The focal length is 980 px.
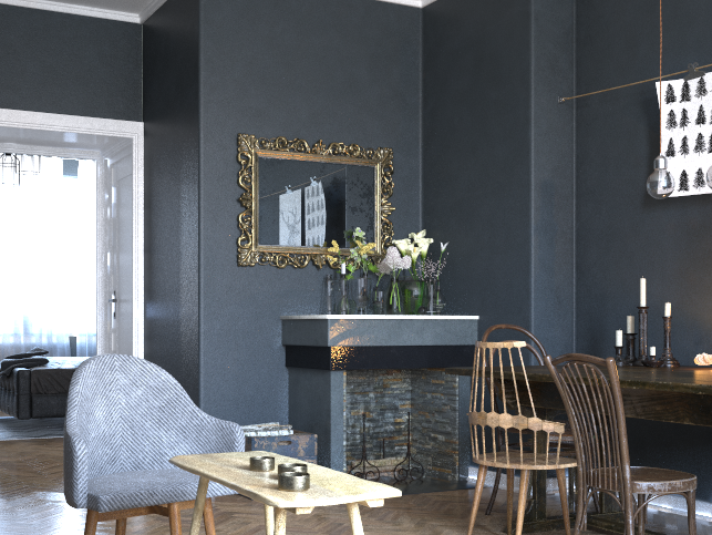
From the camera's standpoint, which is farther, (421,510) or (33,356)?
(33,356)

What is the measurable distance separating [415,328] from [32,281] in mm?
6380

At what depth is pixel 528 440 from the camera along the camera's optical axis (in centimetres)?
516

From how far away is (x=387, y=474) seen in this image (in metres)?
5.70

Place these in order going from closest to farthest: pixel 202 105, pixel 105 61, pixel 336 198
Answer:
pixel 202 105
pixel 336 198
pixel 105 61

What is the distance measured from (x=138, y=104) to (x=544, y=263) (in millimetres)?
2984

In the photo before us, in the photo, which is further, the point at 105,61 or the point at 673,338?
the point at 105,61

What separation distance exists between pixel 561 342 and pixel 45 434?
4.67 m

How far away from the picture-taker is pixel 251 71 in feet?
19.1

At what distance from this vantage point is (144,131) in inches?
260

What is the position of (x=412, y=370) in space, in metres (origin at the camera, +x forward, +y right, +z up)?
(6.17, 0.36, -0.65)

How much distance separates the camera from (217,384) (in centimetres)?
561

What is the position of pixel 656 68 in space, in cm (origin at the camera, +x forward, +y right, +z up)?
(504, 150, 99)

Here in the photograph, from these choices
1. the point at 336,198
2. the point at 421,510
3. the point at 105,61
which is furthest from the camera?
the point at 105,61

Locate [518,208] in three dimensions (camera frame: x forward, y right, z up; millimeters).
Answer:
(5473, 896, 321)

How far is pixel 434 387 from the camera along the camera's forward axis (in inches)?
234

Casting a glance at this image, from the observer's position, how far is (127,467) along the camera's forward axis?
11.0ft

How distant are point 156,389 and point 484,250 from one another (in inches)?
109

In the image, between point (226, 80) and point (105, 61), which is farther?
point (105, 61)

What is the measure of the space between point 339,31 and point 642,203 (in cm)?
219

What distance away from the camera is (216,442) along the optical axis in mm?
3378

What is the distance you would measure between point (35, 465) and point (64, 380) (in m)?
1.89

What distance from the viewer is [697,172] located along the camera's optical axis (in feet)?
15.3
